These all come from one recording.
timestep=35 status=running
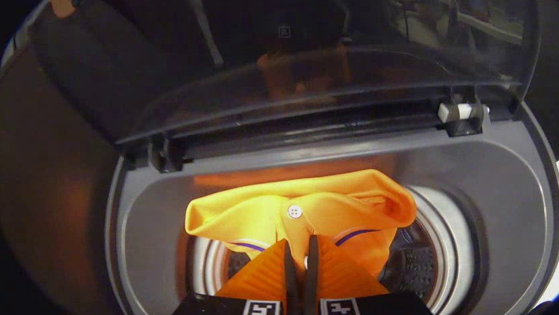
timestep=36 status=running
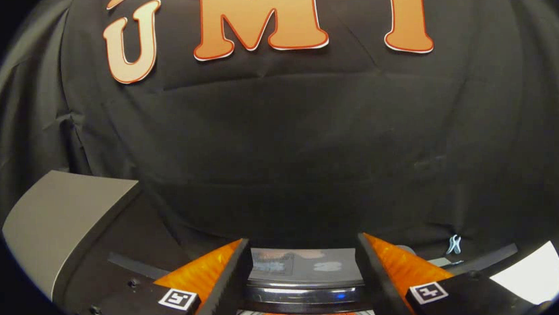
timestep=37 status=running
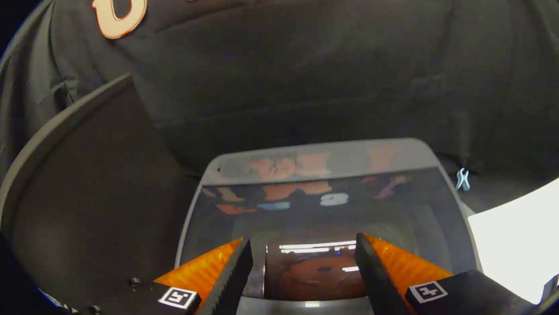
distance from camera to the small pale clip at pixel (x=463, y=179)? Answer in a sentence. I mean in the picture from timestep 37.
In camera coordinates, the small pale clip at pixel (x=463, y=179) has a depth of 693 millimeters.

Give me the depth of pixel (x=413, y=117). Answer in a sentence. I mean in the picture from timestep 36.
Pixel (x=413, y=117) lies at roughly 506 millimeters from the camera.

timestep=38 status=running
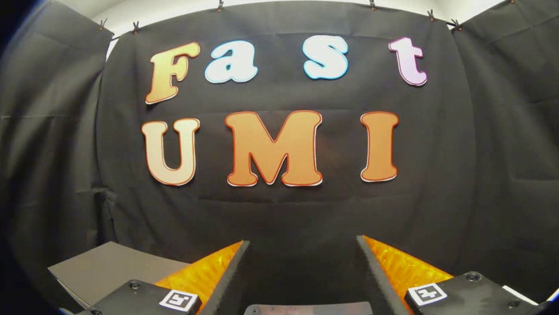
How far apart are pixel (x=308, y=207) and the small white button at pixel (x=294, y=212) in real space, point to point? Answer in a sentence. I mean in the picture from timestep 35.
The real-world distance between pixel (x=308, y=207) and the small white button at pixel (x=294, y=212) is approximately 10 millimeters.

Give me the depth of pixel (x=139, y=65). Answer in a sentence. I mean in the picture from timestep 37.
Along the camera's viewing axis, pixel (x=139, y=65) is 544 millimeters out.

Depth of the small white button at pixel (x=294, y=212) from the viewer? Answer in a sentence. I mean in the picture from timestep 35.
The range from the camera to the small white button at pixel (x=294, y=212) is 136 millimeters.

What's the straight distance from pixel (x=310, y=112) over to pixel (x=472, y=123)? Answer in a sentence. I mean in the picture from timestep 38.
Measured point to point, pixel (x=310, y=112) and pixel (x=472, y=123) are 762 millimeters apart.

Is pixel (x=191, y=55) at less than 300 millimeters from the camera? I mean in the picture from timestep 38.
Nope

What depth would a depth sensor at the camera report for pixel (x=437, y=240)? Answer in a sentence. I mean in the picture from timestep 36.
Pixel (x=437, y=240) is at a depth of 687 millimeters.

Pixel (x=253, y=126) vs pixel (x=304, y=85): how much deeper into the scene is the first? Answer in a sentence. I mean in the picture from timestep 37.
Seen from the camera, pixel (x=253, y=126) lies further off than pixel (x=304, y=85) by about 100 millimeters.

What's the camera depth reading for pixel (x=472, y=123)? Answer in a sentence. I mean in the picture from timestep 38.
Relative to the camera, pixel (x=472, y=123) sits at a depth of 676 millimeters.

